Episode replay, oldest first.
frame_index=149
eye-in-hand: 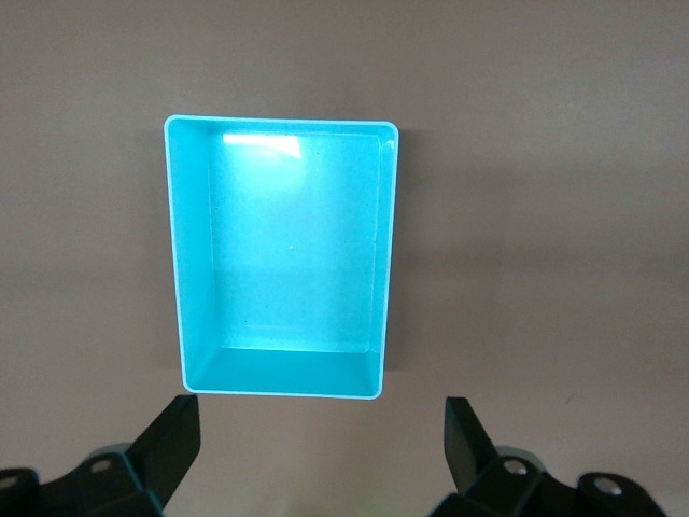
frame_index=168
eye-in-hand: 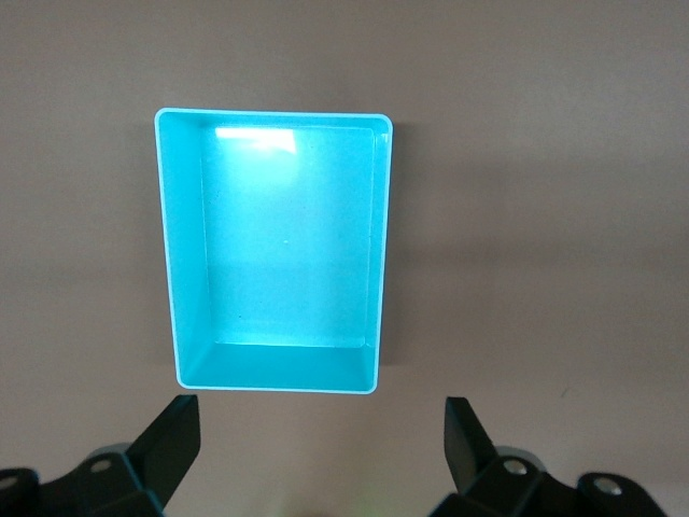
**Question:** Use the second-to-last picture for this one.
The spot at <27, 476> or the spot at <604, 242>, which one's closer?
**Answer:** The spot at <27, 476>

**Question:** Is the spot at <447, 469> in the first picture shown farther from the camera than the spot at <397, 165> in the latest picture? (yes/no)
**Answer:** Yes

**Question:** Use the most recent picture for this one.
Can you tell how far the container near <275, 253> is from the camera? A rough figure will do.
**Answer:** 564 mm

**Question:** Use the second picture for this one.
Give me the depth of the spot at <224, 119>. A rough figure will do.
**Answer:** 469 mm

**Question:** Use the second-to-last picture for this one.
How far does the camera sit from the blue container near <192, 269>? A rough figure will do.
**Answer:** 505 mm

